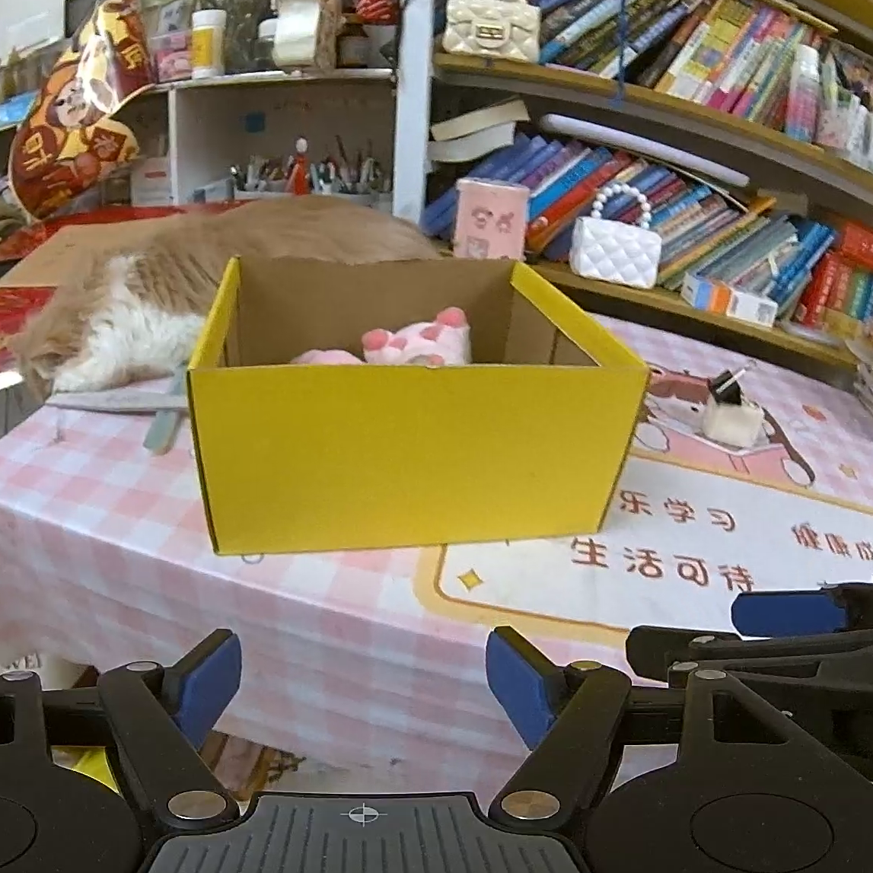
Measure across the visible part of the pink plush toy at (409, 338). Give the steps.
Physical size ~ 8.1 cm
Edges: (362, 342), (468, 335)
Apparent size = sqrt((468 - 362)**2 + (342 - 335)**2) = 106 px
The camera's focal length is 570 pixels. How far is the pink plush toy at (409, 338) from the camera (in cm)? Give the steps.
Distance = focal length * physical size / apparent size = 570 * 8.1 / 106 = 43.6 cm
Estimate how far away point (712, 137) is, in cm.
57.6
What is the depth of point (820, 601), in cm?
15.3
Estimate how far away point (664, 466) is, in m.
0.413
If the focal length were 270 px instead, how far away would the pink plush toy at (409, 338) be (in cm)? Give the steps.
Distance = focal length * physical size / apparent size = 270 * 8.1 / 106 = 20.6 cm
